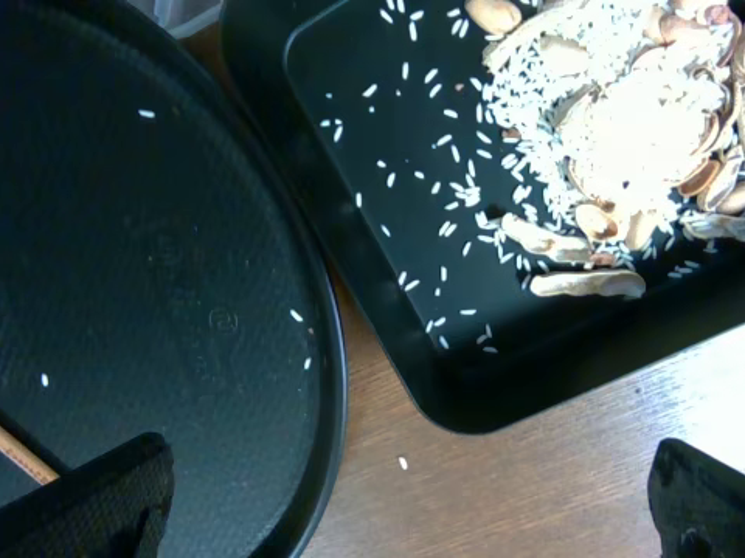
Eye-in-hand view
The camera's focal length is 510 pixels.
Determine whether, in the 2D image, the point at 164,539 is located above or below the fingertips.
The point at 164,539 appears below the fingertips in the 2D image.
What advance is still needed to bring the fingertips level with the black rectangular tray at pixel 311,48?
In the pointing direction, the distance still to close between the jaws and the black rectangular tray at pixel 311,48 is 6.1in.
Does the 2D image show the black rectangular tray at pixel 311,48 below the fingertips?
No.
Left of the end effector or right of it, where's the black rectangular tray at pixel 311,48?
Relative to my fingers, the black rectangular tray at pixel 311,48 is on my left.
